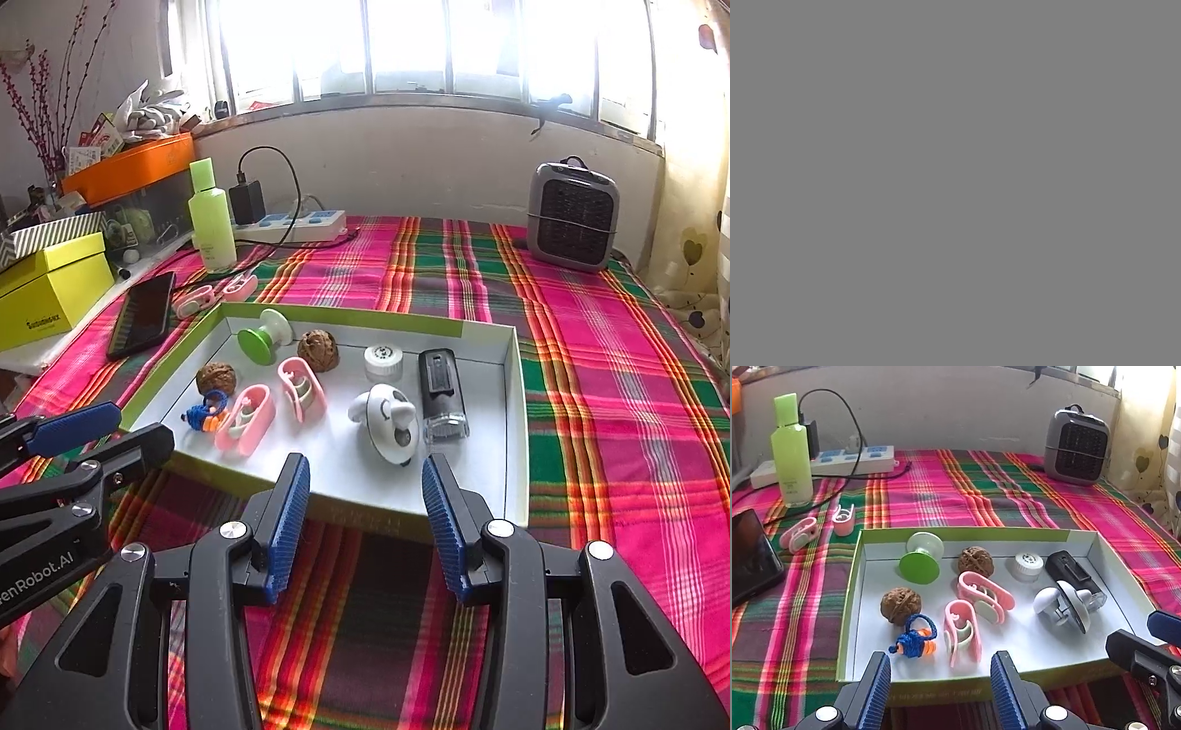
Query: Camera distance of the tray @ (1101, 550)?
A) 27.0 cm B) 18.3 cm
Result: A) 27.0 cm
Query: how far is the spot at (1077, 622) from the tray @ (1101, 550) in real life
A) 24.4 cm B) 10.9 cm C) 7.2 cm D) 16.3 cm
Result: B) 10.9 cm
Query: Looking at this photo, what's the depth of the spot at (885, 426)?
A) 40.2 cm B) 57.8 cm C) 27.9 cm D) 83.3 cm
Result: B) 57.8 cm
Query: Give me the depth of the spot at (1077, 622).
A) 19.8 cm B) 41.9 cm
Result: A) 19.8 cm
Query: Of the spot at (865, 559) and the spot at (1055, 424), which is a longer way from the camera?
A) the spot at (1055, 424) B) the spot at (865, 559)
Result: A) the spot at (1055, 424)
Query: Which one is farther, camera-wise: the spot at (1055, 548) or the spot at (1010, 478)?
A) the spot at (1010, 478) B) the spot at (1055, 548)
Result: A) the spot at (1010, 478)
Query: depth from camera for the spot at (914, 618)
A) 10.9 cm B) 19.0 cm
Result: B) 19.0 cm
